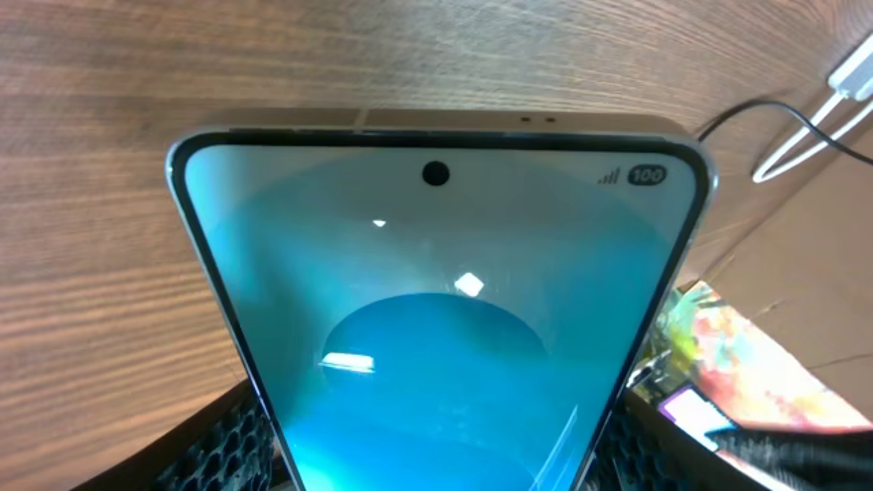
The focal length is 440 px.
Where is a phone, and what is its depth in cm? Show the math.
Pixel: (441, 247)
Endpoints: (218, 300), (660, 300)
Span in pixels = 660 - 218 = 442 px
True span: about 6.9 cm
Distance = focal length * true span / span in pixels = 440 * 6.9 / 442 = 6.9 cm
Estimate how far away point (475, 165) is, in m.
0.06
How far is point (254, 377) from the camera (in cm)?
7.9
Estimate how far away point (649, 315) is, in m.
0.07
